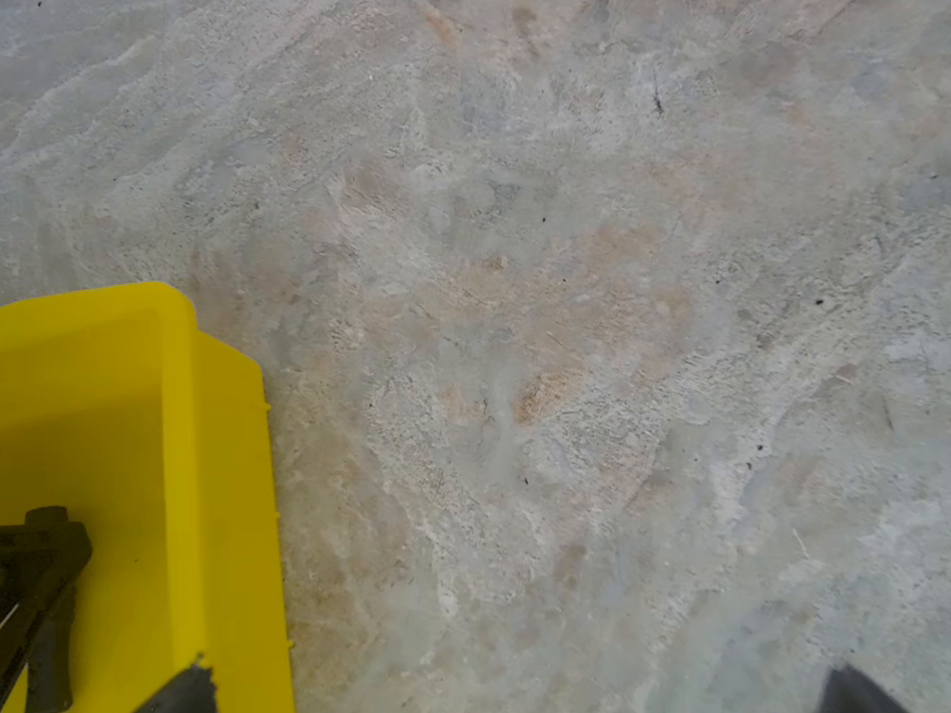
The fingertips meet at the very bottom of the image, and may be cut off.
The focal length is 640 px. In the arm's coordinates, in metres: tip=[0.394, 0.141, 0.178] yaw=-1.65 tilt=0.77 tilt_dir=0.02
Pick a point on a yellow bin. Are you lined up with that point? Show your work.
Yellow bin: pixel (73, 399)
Spot straight below the gripper: (559, 607)
Error right in the picture ≈ -0.202 m
Error up in the picture ≈ 0.078 m
Picture right, in the arm's axes = (cos(yaw), sin(yaw)) = (cos(-1.65), sin(-1.65)) = (-0.079, -0.997)
Picture up, in the arm's axes = (-sin(yaw), cos(yaw)) = (0.997, -0.079)
Move = error right × picture right + error up × picture up = -0.202 × (-0.079, -0.997) + 0.078 × (0.997, -0.079) = (0.094, 0.195) m
New position = tip + move = (0.394, 0.141) + (0.094, 0.195) = (0.488, 0.336) m
Length of the move = √(0.094² + 0.195²) = 0.216 m
Lined up (within 0.02 m)? 0.216 ≥ 0.02, so no
